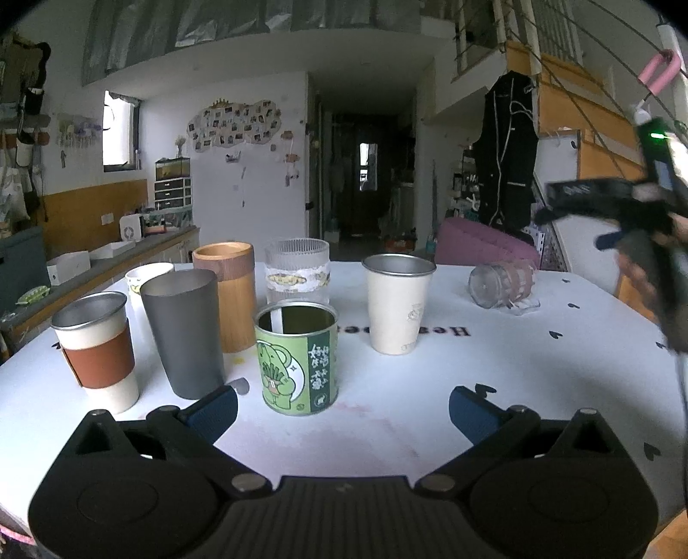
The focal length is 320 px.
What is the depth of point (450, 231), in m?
1.39
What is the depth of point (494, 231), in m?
1.13
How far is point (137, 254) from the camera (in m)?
1.85
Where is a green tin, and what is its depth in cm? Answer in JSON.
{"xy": [296, 357], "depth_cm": 24.4}
